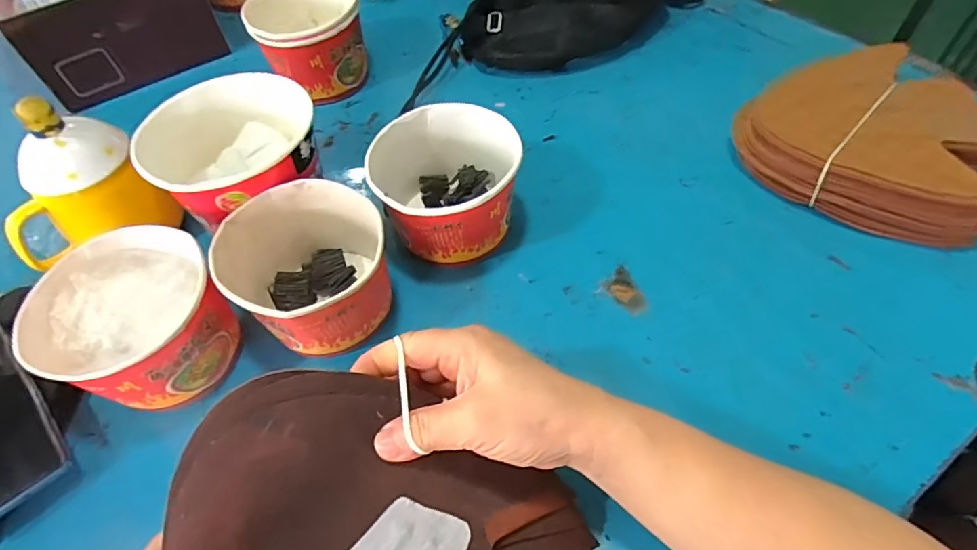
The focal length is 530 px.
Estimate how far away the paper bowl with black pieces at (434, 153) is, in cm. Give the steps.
Edges: (443, 103), (443, 264)
Physical size ≈ 13.5 cm
Apparent size = 264 - 103 = 161 px
Distance = focal length · physical size / apparent size = 530 · 13.5 / 161 = 44.4 cm
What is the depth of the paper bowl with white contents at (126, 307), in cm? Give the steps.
Edges: (12, 327), (241, 327)
Physical size ≈ 16.7 cm
Apparent size = 241 - 12 = 229 px
Distance = focal length · physical size / apparent size = 530 · 16.7 / 229 = 38.7 cm
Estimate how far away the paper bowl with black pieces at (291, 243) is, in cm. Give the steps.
Edges: (208, 266), (388, 267)
Physical size ≈ 13.6 cm
Apparent size = √((388 - 208)² + (267 - 266)²) = 180 px
Distance = focal length · physical size / apparent size = 530 · 13.6 / 180 = 40.0 cm
